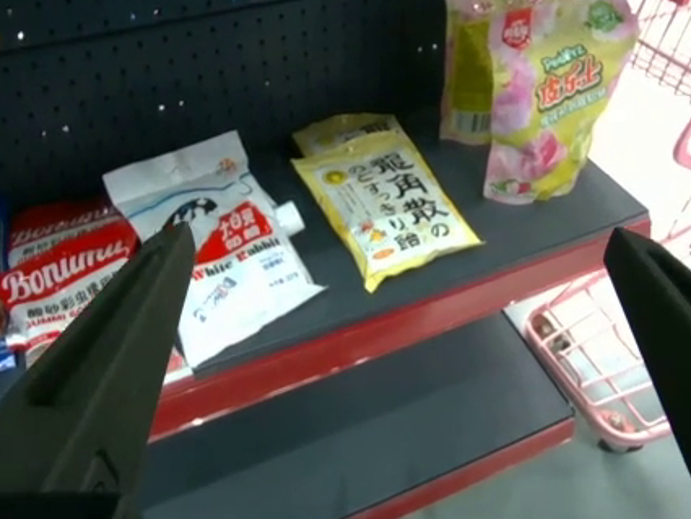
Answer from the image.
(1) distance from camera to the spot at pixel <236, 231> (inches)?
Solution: Its depth is about 20.2 inches.
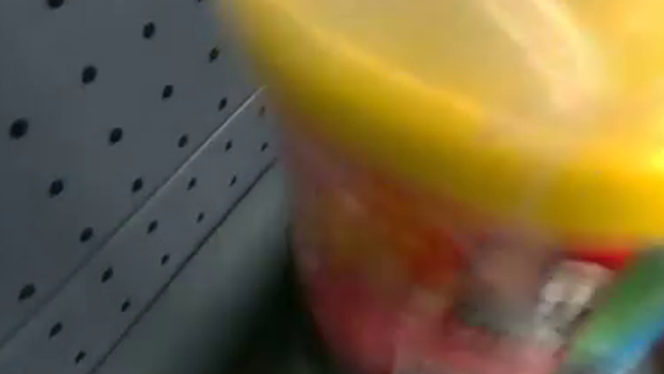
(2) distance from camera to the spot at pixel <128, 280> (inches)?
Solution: Its depth is about 9.6 inches.
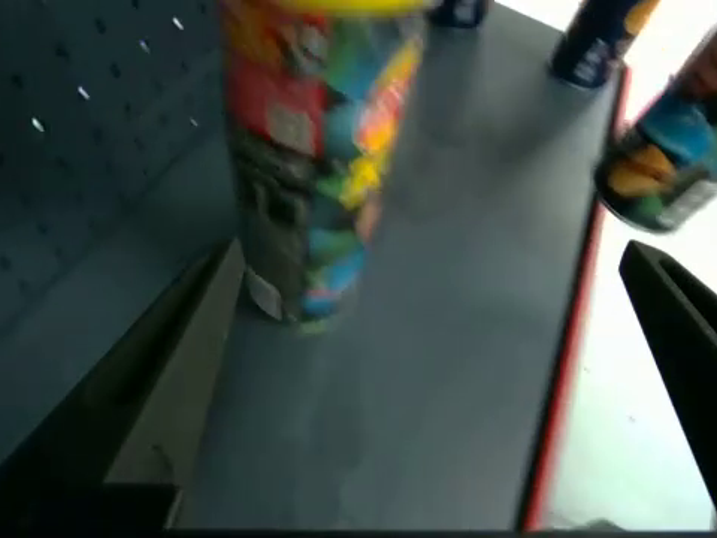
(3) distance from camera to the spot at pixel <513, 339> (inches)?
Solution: Its depth is about 11.9 inches.
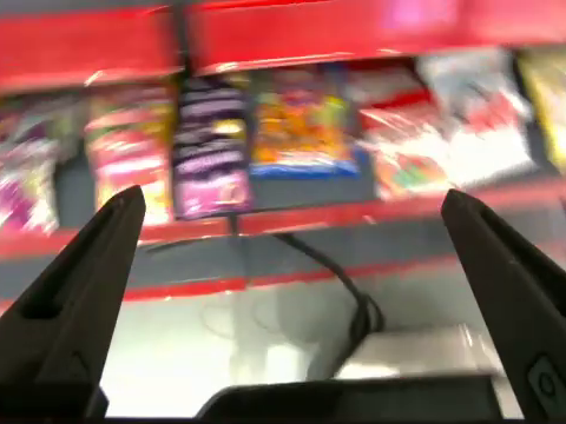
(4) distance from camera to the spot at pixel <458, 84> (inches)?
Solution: Its depth is about 25.0 inches.
